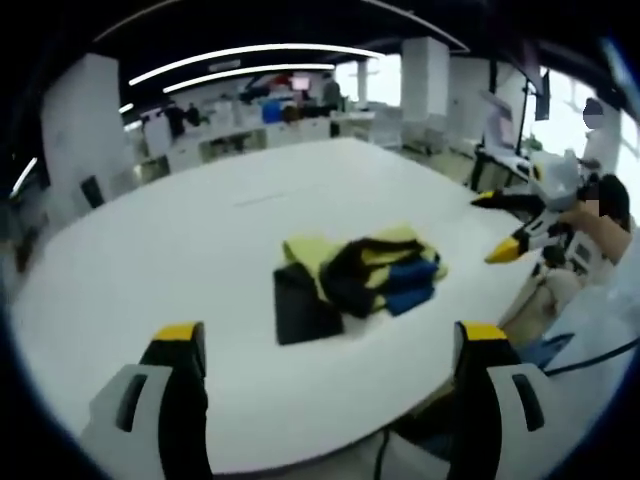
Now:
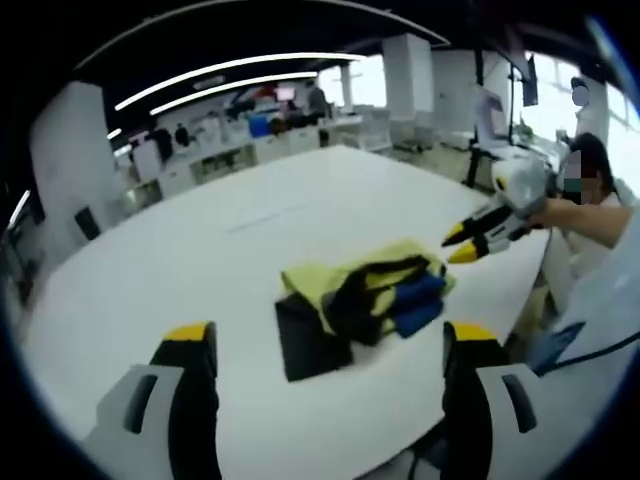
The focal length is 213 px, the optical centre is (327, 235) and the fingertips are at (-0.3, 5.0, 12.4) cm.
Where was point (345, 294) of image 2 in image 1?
[342, 264]
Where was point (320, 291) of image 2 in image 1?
[318, 260]
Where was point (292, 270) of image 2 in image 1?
[294, 240]
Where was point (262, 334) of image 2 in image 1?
[259, 302]
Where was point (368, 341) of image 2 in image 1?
[359, 314]
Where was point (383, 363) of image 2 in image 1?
[373, 337]
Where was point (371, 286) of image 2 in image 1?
[366, 262]
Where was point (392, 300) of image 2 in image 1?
[386, 278]
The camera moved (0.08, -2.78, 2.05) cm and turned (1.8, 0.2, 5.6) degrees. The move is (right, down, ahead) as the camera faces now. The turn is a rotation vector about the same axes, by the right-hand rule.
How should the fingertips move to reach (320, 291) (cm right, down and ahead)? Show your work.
In image 1: (318, 260)
Lens distortion: too large to triangulate
Estimated depth ≈ 30.4 cm
Right of the camera ≈ -1.1 cm
Down from the camera ≈ 8.2 cm
From the fingertips = (right, down, depth) - fingertips = (-1.1, 8.2, 30.4) - (-0.3, 5.0, 12.4) = (-0.8, 3.2, 18.0) cm
Would the fingertips close on that exact spot? no
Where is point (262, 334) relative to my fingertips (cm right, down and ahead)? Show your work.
In image 1: (259, 302)
Lens distortion: too large to triangulate
Estimated depth ≈ 28.1 cm
Right of the camera ≈ -9.7 cm
Down from the camera ≈ 14.8 cm
From the fingertips = (right, down, depth) - fingertips = (-9.7, 14.8, 28.1) - (-0.3, 5.0, 12.4) = (-9.4, 9.8, 15.7) cm
Would the fingertips close on that exact spot? no
